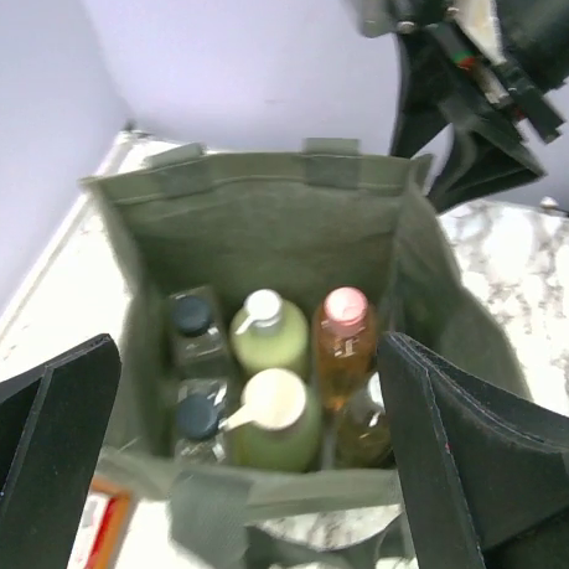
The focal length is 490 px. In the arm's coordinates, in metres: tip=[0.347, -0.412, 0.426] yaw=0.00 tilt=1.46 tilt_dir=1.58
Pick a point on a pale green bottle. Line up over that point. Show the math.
Pale green bottle: pixel (270, 337)
Going straight down, the gripper lands at: (293, 521)
Gap right in the image ≈ -0.013 m
Gap up in the image ≈ 0.140 m
Image right, in the arm's axes = (cos(yaw), sin(yaw)) = (cos(0.00), sin(0.00)) = (1.000, 0.000)
Image up, in the arm's axes = (-sin(yaw), cos(yaw)) = (0.000, 1.000)
Move = gap right * image right + gap up * image up = -0.013 * (1.000, 0.000) + 0.140 * (0.000, 1.000) = (-0.013, 0.140) m
New position = tip + move = (0.347, -0.412) + (-0.013, 0.140) = (0.334, -0.272) m
Distance to move = sqrt((-0.013)^2 + 0.140^2) = 0.141 m
Already lined up (within 0.02 m)? 0.141 >= 0.02, so no
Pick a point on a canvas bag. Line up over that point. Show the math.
Canvas bag: pixel (306, 223)
Going straight down, the gripper lands at: (293, 521)
Gap right in the image ≈ 0.025 m
Gap up in the image ≈ 0.195 m
Image right, in the arm's axes = (cos(yaw), sin(yaw)) = (cos(0.00), sin(0.00)) = (1.000, 0.000)
Image up, in the arm's axes = (-sin(yaw), cos(yaw)) = (0.000, 1.000)
Move = gap right * image right + gap up * image up = 0.025 * (1.000, 0.000) + 0.195 * (0.000, 1.000) = (0.025, 0.195) m
New position = tip + move = (0.347, -0.412) + (0.025, 0.195) = (0.372, -0.217) m
Distance to move = sqrt(0.025^2 + 0.195^2) = 0.197 m
Already lined up (within 0.02 m)? 0.197 >= 0.02, so no
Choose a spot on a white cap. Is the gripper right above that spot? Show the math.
White cap: pixel (262, 304)
Going straight down, the gripper lands at: (293, 521)
Gap right in the image ≈ -0.017 m
Gap up in the image ≈ 0.154 m
Image right, in the arm's axes = (cos(yaw), sin(yaw)) = (cos(0.00), sin(0.00)) = (1.000, 0.000)
Image up, in the arm's axes = (-sin(yaw), cos(yaw)) = (0.000, 1.000)
Move = gap right * image right + gap up * image up = -0.017 * (1.000, 0.000) + 0.154 * (0.000, 1.000) = (-0.017, 0.154) m
New position = tip + move = (0.347, -0.412) + (-0.017, 0.154) = (0.330, -0.258) m
Distance to move = sqrt((-0.017)^2 + 0.154^2) = 0.155 m
Lined up (within 0.02 m)? 0.155 >= 0.02, so no
